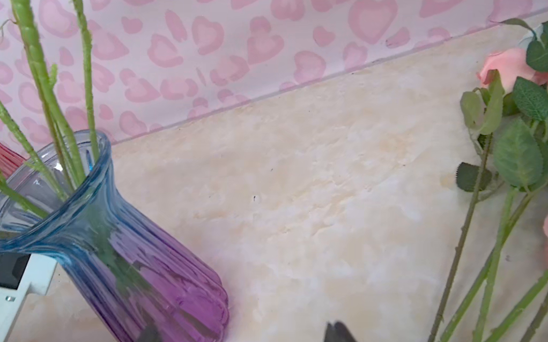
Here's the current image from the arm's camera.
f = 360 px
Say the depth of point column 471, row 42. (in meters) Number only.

0.529

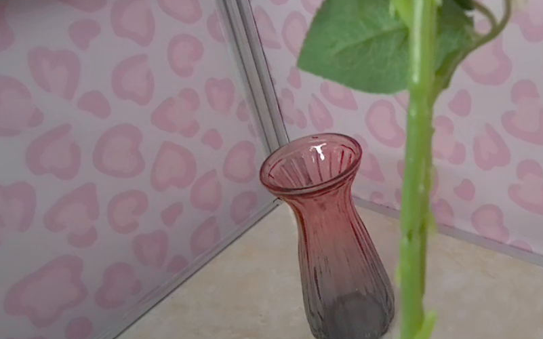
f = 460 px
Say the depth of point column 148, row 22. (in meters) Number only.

0.699

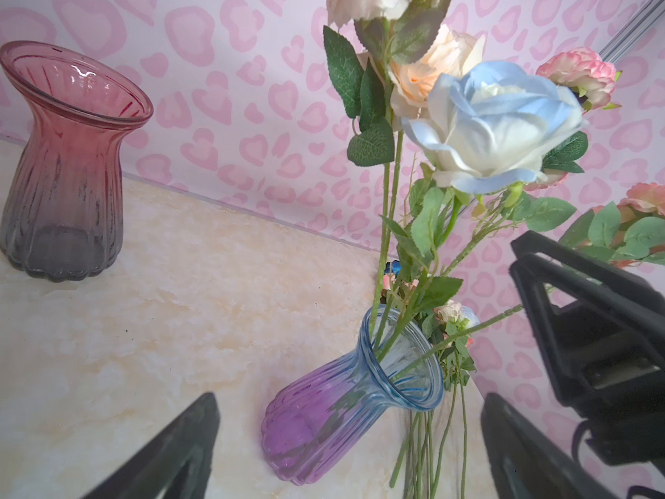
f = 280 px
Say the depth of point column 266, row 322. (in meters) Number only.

0.474

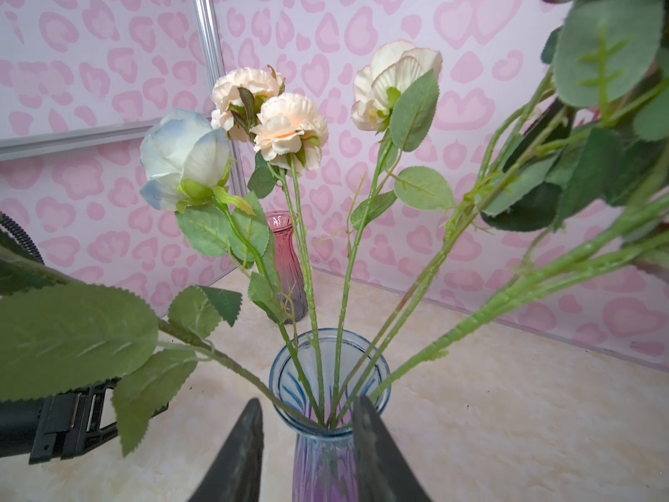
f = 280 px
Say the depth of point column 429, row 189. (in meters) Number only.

0.247

